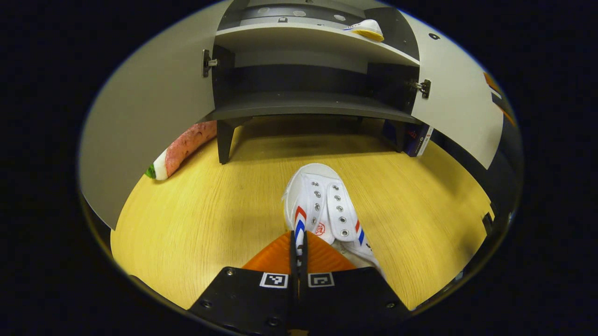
<question>What depth would a depth sensor at the camera report for the small box @ (418,140)? Roughly is fine. Don't use digits.</question>
<answer>thirty-two centimetres</answer>
<question>How much more distant from the viewpoint is the spot at pixel (268,82) than the watermelon-slice cushion @ (180,149)? Roughly is fine. Don't use digits.</question>
<answer>fourteen centimetres</answer>
<question>The spot at pixel (255,150) vs the white shoe @ (327,210): how much deeper into the scene is the first? Roughly is fine. Don't use digits.</question>
<answer>eighteen centimetres</answer>
<question>Which is the far one, the spot at pixel (235,92) or the spot at pixel (224,223)?</question>
<answer>the spot at pixel (235,92)</answer>
<question>Looking at this photo, is the spot at pixel (238,210) farther from the camera than the spot at pixel (317,147)? Reply YES or NO.</question>
<answer>NO</answer>
<question>how far between the spot at pixel (255,150) and the white shoe @ (327,210)
Roughly is fine. Don't use digits.</question>
<answer>twenty-five centimetres</answer>
